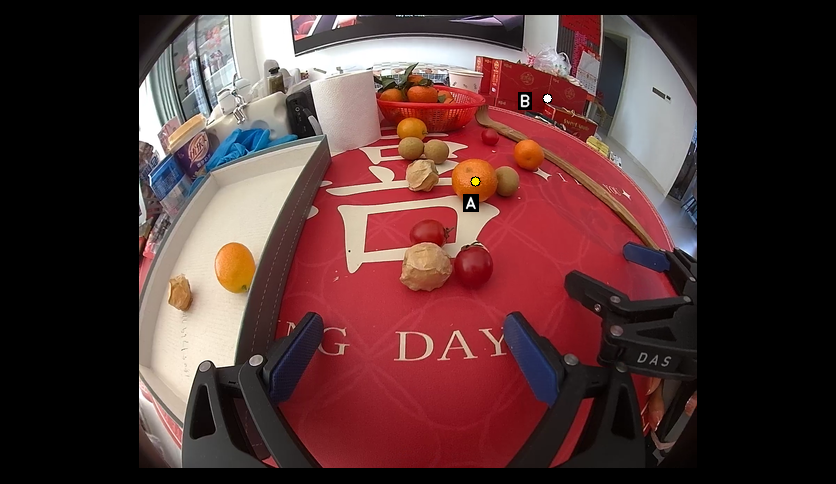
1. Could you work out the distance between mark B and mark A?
about 62.1 in
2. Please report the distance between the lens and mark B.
about 38.0 in
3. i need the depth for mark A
about 5.9 in
